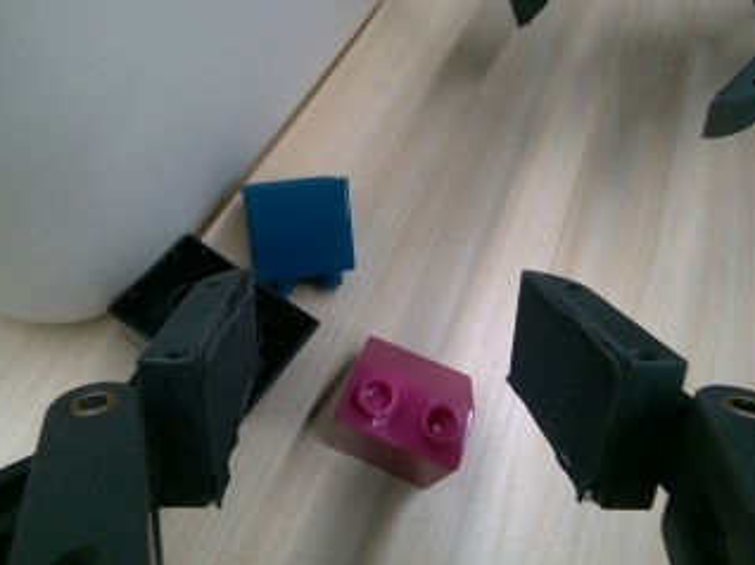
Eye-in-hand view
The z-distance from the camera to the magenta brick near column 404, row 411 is 125 mm.
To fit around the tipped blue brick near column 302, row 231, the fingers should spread 31 mm.
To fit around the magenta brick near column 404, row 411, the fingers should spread 32 mm.
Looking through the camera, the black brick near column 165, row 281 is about 143 mm away.
